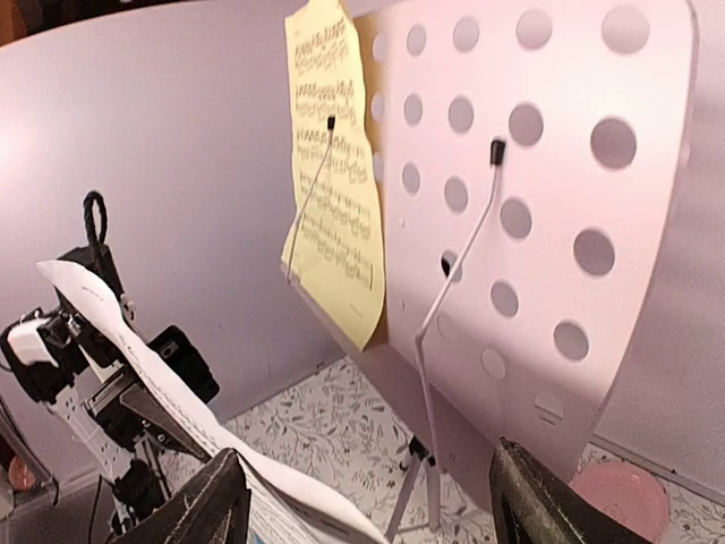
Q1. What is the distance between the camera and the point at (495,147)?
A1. Approximately 16.9 centimeters.

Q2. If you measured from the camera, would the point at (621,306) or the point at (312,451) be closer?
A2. The point at (621,306).

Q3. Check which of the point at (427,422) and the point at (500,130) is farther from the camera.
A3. The point at (427,422).

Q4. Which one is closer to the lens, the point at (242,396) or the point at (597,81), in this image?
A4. The point at (597,81).

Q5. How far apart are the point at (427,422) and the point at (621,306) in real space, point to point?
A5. Approximately 15.9 centimeters.

